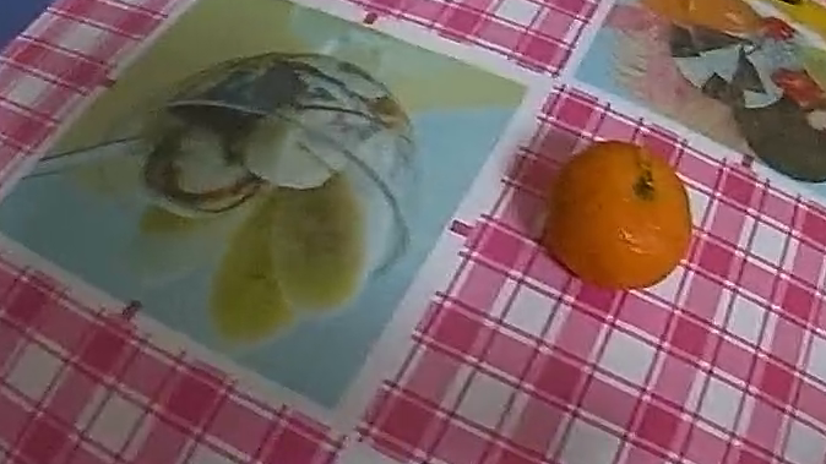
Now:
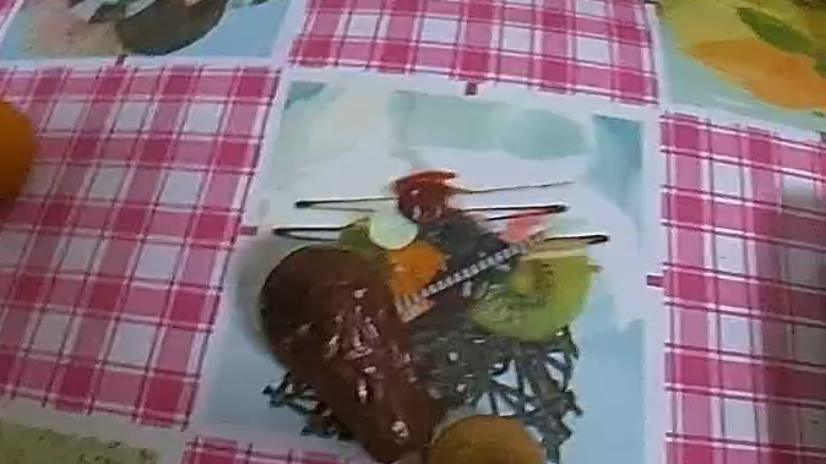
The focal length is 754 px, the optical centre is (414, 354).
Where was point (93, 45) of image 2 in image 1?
[710, 125]
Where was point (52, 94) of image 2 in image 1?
[665, 165]
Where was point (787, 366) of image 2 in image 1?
out of view
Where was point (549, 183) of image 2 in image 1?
out of view
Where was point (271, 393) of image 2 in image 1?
out of view
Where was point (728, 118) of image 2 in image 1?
out of view
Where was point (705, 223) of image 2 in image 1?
out of view
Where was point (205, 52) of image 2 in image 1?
out of view
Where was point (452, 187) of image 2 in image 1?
out of view
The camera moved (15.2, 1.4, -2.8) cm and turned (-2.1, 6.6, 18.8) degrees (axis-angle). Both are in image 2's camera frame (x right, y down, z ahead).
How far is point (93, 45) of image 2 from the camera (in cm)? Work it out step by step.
Match in image 1: (710, 125)
Lens distortion: too large to triangulate
Depth by eye ≈ 23.8 cm
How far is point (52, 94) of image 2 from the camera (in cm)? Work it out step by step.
Match in image 1: (665, 165)
Lens distortion: too large to triangulate
Depth by eye ≈ 23.0 cm
